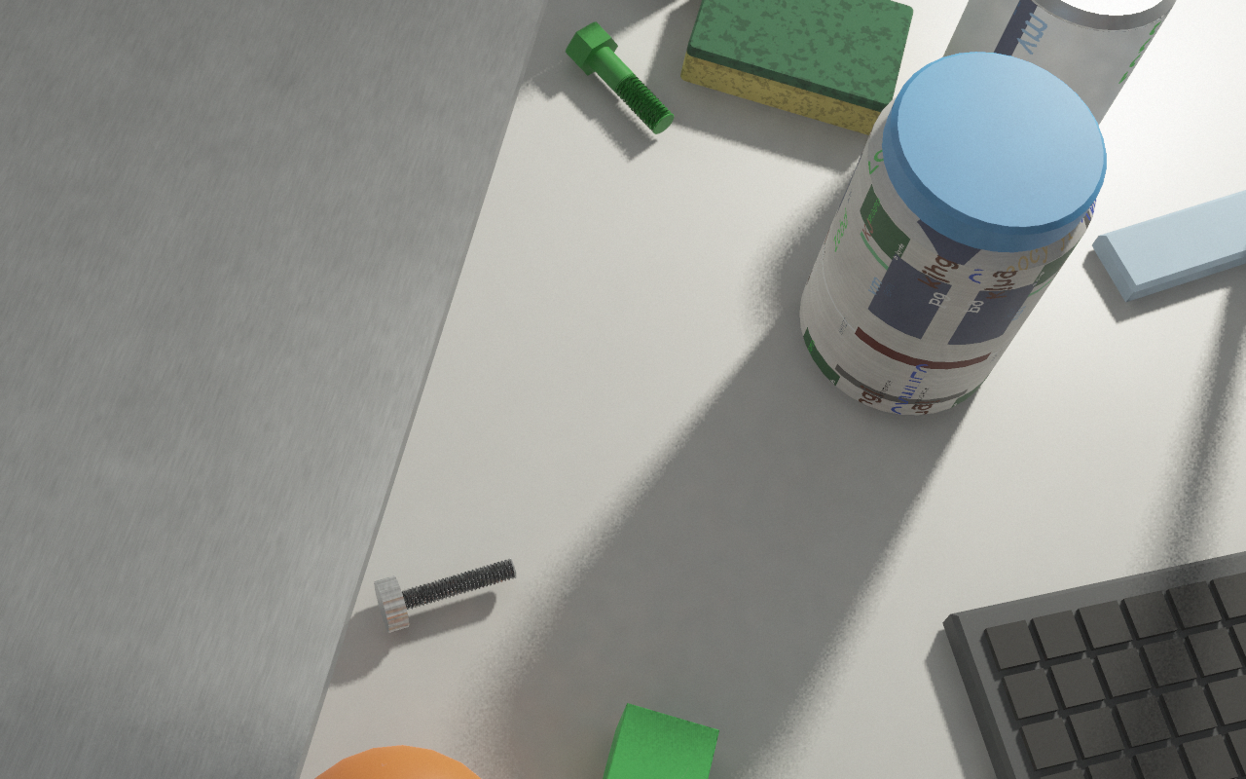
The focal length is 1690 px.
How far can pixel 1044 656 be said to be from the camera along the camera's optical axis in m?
0.62

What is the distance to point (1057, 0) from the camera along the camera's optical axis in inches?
25.50

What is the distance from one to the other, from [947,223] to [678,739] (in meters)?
0.20

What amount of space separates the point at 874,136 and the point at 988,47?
0.394 ft

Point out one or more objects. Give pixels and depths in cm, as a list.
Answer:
- bolt [617, 75]: 72.4 cm

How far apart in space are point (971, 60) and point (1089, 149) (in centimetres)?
5.2

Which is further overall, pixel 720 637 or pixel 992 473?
pixel 992 473

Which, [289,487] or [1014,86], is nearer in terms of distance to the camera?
[1014,86]

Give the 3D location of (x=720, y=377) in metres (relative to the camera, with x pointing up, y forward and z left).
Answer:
(0.005, 0.679, -0.039)

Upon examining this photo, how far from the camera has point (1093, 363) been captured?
2.310 feet

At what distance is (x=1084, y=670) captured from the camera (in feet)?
2.04

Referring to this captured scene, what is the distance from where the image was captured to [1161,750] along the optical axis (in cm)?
61.1

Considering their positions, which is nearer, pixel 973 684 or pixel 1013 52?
pixel 973 684

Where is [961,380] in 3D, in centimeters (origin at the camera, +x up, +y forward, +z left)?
(0.4, 65.4, -13.1)

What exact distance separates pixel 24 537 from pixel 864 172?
2.869 ft

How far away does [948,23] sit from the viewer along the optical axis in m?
0.78

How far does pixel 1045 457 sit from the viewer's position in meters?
0.68

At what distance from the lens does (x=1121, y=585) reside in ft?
2.11
